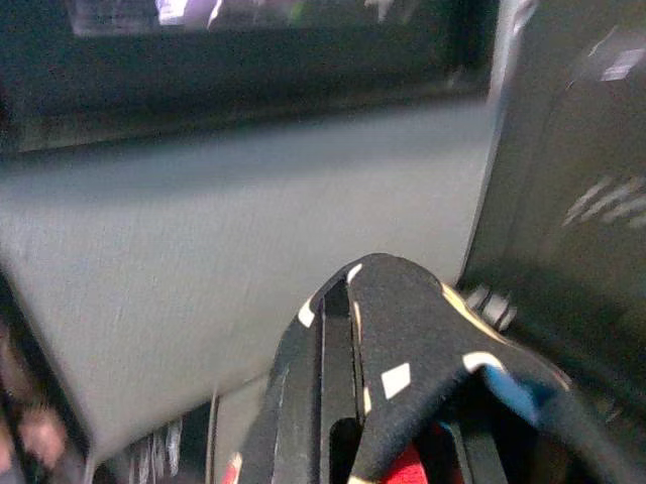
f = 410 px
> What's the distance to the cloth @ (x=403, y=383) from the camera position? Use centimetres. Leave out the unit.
6.7
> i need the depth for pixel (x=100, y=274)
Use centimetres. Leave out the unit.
39.3
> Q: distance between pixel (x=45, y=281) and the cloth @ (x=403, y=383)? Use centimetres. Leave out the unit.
39.4
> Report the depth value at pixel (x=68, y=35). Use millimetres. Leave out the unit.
315
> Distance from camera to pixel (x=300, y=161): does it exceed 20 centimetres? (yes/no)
Yes.
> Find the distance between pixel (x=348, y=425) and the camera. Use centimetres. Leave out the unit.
6.5
